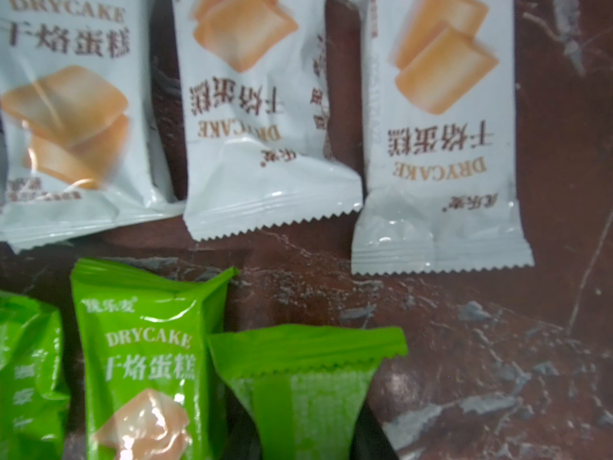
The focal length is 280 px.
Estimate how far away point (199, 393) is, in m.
0.089
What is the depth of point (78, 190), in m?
0.080
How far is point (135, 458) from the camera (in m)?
0.090
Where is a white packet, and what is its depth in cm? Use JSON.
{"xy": [266, 177], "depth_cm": 8.1}
